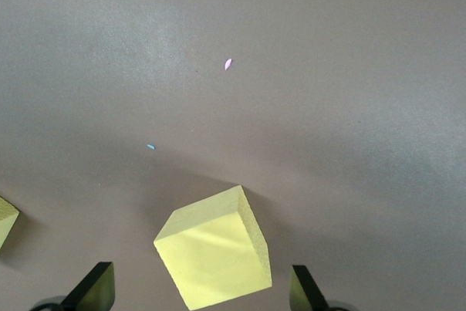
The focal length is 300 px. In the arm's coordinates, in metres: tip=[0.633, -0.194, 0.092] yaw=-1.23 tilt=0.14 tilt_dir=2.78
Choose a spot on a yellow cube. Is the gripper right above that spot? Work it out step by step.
Yellow cube: at (214, 246)
Spot straight below the gripper: (211, 247)
Error right in the image ≈ 0.001 m
Error up in the image ≈ 0.001 m
Image right, in the arm's axes = (cos(yaw), sin(yaw)) = (cos(-1.23), sin(-1.23)) = (0.334, -0.942)
Image up, in the arm's axes = (-sin(yaw), cos(yaw)) = (0.942, 0.334)
Move = error right · image right + error up · image up = 0.001 · (0.334, -0.942) + 0.001 · (0.942, 0.334) = (0.001, -0.001) m
New position = tip + move = (0.633, -0.194) + (0.001, -0.001) = (0.634, -0.195) m
Length of the move = √(0.001² + (-0.001)²) = 0.001 m
Lined up (within 0.02 m)? 0.001 < 0.02, so yes
